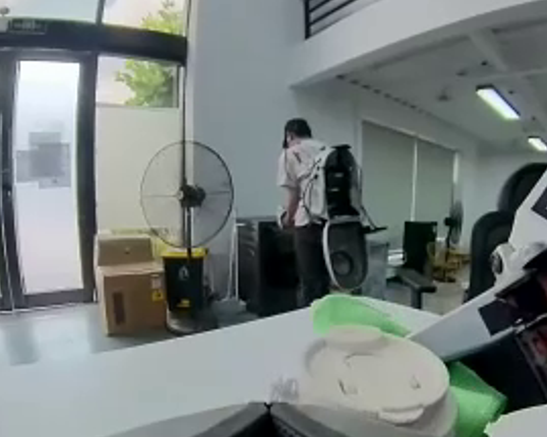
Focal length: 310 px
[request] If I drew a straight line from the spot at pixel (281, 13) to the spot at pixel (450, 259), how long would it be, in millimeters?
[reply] They're about 4319 millimeters apart.
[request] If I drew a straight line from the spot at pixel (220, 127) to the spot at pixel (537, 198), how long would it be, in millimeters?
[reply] They're about 3145 millimeters apart.
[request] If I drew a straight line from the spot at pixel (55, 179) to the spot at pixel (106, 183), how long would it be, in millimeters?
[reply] They're about 485 millimeters apart.
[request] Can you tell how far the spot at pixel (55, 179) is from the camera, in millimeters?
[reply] 2512 millimeters, roughly.
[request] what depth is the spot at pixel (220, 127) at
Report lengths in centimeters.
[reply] Its depth is about 309.1 centimeters.
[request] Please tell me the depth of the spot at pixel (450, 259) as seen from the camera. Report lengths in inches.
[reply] It's 180.0 inches away.
